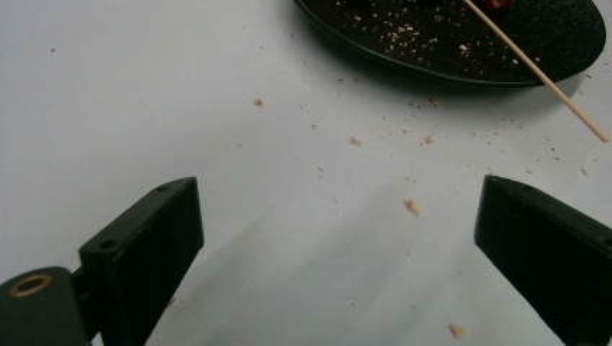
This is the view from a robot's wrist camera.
Prompt: how much deeper in the frame is point (244, 248) than point (560, 290)
In cm, please. Leave out the unit.
Response: 5.4

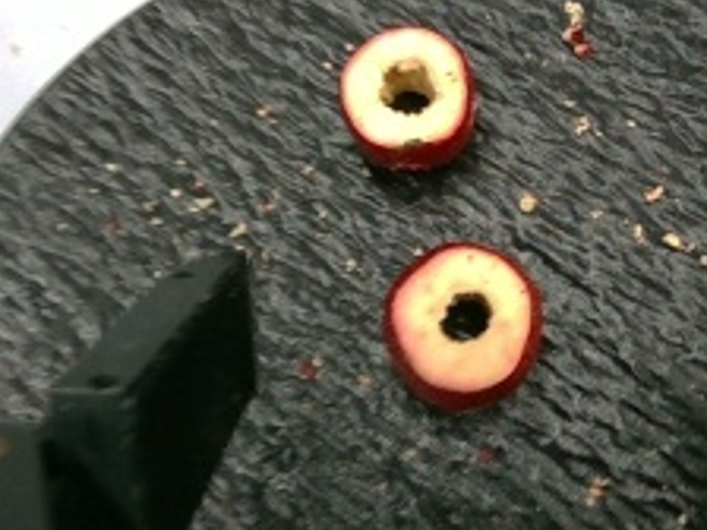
Prompt: how much deeper in the frame is point (250, 105) than point (588, 471)
In cm, please. Leave out the unit.
Response: 3.1

